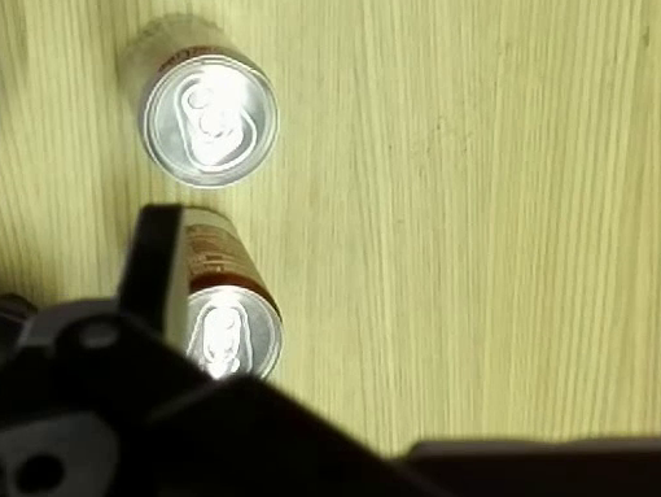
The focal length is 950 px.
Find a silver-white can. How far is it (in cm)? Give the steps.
Location: (206, 105)
Edge pixels: (146, 153), (243, 55)
Size in the image = sqrt((243 - 146)^2 + (153 - 55)^2) = 138 px
True size ≈ 5.4 cm
Distance from the camera = focal length * true size / size in the image = 950 * 5.4 / 138 = 37.2 cm
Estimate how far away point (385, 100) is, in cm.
49.6
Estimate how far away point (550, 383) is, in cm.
55.8
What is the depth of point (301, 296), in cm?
51.1
